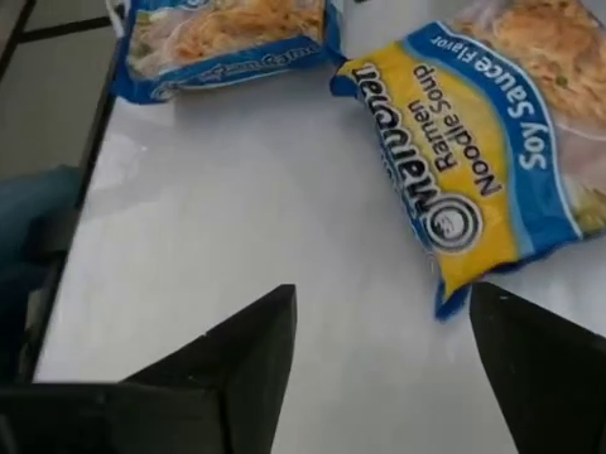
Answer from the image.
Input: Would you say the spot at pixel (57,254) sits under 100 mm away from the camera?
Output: No.
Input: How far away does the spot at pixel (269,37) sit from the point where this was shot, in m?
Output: 0.209
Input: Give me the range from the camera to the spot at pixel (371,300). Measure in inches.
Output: 6.9
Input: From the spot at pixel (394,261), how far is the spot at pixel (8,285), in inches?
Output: 8.7
